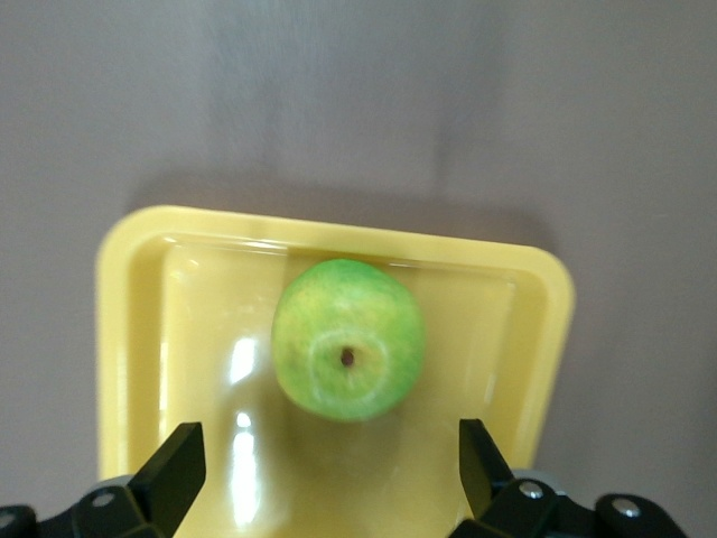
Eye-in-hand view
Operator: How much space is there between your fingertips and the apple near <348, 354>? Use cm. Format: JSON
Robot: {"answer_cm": 4.7}
